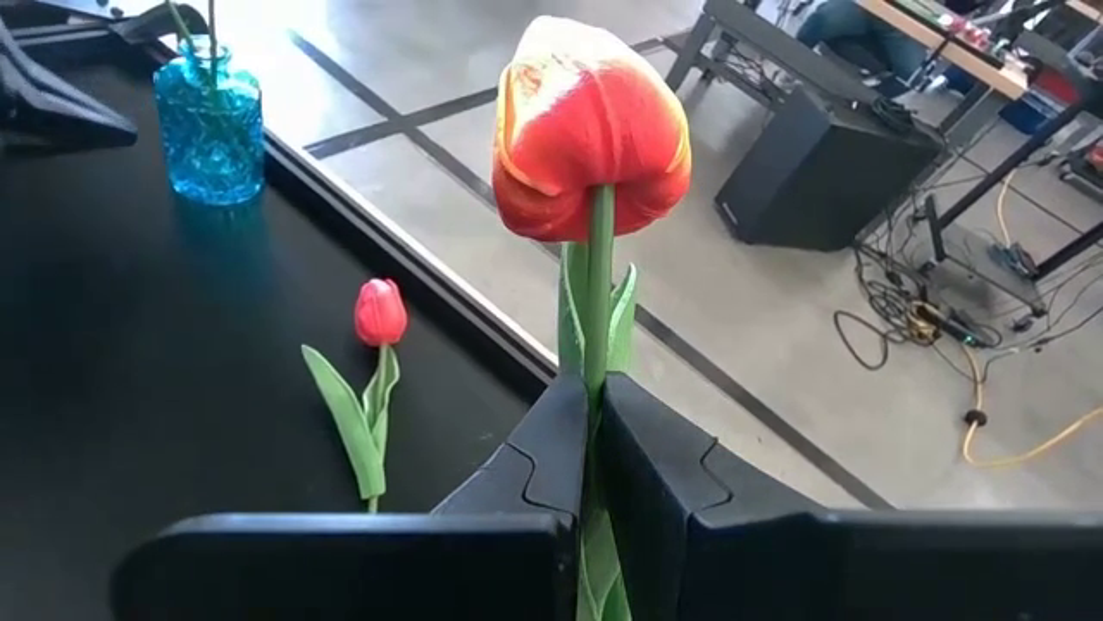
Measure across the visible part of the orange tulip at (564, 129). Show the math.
Real size ≈ 3.4 cm
Opposite edges: (497, 129), (686, 129)
Apparent size = 686 - 497 = 189 px
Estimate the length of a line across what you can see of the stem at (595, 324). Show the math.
Real size ≈ 4.2 cm
Opposite edges: (591, 428), (602, 187)
Apparent size = sqrt((602 - 591)^2 + (428 - 187)^2) = 241 px
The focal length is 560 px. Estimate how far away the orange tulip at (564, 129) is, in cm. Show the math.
Distance from the camera = focal length * real size / apparent size = 560 * 3.4 / 189 = 10.1 cm
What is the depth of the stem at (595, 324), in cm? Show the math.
Distance from the camera = focal length * real size / apparent size = 560 * 4.2 / 241 = 9.8 cm
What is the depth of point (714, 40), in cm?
267.8
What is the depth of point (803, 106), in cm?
190.4
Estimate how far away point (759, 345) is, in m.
1.849
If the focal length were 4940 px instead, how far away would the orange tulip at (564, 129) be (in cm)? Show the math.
Distance from the camera = focal length * real size / apparent size = 4940 * 3.4 / 189 = 88.9 cm
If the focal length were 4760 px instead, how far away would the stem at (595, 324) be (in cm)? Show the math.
Distance from the camera = focal length * real size / apparent size = 4760 * 4.2 / 241 = 83.0 cm
